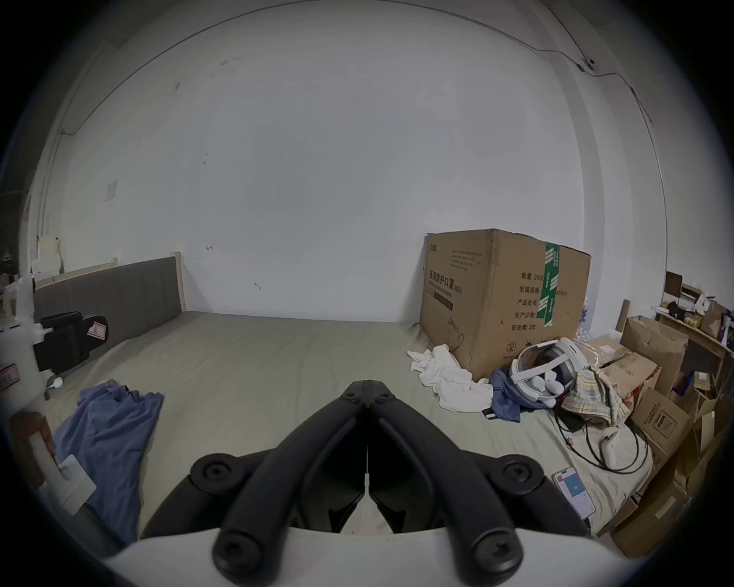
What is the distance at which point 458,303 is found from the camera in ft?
2.400

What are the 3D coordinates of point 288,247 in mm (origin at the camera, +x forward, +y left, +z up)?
(1094, 415, 251)

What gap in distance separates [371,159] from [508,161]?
0.875m

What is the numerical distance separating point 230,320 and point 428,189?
1.285 metres

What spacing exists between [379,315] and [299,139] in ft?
3.560

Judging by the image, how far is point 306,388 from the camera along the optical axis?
577mm

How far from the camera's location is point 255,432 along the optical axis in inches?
15.25

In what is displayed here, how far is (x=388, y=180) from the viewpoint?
3.397ft

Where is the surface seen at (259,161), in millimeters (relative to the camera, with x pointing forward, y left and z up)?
(967, 595, 734)

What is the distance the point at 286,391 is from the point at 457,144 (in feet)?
4.679

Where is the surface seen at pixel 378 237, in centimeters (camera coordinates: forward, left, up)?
(110.7, -6.0, 29.5)

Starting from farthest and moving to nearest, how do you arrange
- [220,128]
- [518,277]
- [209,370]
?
[220,128] > [209,370] > [518,277]

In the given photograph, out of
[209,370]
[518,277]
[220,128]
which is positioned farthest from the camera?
[220,128]

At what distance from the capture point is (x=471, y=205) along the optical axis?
1.080 metres

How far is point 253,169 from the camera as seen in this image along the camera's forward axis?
0.976 metres

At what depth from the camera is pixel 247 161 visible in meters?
0.959

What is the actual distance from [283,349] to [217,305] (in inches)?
27.70

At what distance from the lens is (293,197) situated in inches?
40.66

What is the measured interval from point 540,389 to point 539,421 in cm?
9.8

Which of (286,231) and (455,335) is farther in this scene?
(286,231)

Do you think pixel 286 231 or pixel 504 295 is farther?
pixel 286 231

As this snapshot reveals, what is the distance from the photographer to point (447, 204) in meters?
1.076
